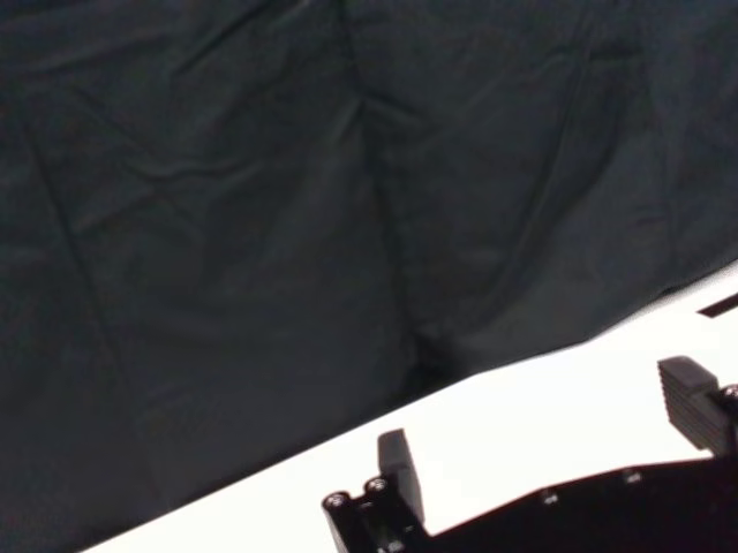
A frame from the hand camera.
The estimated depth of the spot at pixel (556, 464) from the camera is 34.7 cm.
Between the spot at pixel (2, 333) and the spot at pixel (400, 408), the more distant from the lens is the spot at pixel (400, 408).
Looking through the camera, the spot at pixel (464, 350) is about 45.6 cm away.
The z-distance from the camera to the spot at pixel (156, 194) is 33.3 cm.
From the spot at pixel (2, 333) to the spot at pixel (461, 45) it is 27.6 cm.
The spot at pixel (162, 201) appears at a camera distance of 33.6 cm.
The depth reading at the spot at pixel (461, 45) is 38.6 cm.
